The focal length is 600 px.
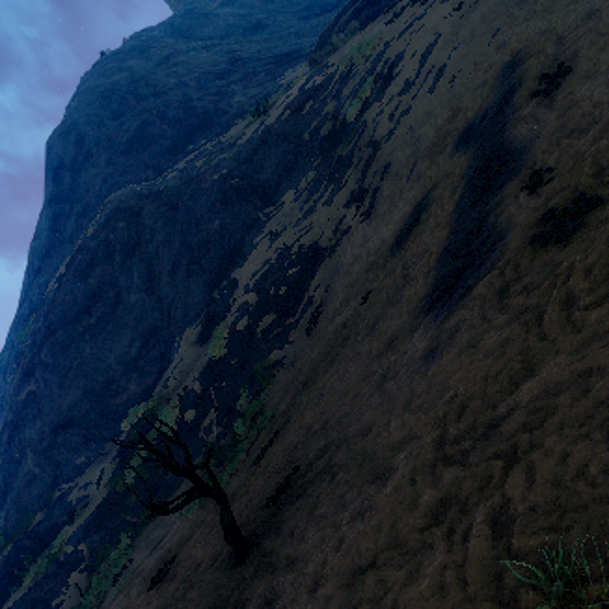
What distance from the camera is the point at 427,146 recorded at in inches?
489

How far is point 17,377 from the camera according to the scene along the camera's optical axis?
28503 mm

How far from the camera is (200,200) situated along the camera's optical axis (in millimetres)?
24282

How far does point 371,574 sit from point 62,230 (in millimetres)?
40325

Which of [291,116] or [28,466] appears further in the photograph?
[28,466]

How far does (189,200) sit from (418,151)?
1429 centimetres

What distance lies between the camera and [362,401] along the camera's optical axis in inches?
282

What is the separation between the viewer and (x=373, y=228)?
516 inches

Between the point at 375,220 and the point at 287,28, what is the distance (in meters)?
43.6

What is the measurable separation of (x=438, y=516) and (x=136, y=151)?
124 ft

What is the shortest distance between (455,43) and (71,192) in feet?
108

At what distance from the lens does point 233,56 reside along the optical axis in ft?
138

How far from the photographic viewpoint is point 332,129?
62.5ft

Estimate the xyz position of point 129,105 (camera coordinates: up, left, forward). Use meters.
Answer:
(12.64, 11.13, 41.18)

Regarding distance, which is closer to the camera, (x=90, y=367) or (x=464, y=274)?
(x=464, y=274)

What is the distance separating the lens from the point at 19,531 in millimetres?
23141

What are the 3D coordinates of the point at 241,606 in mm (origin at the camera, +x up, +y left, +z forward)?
(-2878, 591, 5459)

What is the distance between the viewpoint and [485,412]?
4030mm

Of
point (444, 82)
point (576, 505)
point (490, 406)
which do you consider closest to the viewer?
point (576, 505)

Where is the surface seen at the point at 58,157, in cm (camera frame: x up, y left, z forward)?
(963, 1636, 4286)

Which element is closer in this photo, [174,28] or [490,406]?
[490,406]

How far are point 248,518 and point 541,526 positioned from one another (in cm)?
574

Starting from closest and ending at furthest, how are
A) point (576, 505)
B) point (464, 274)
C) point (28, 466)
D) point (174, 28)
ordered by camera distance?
1. point (576, 505)
2. point (464, 274)
3. point (28, 466)
4. point (174, 28)
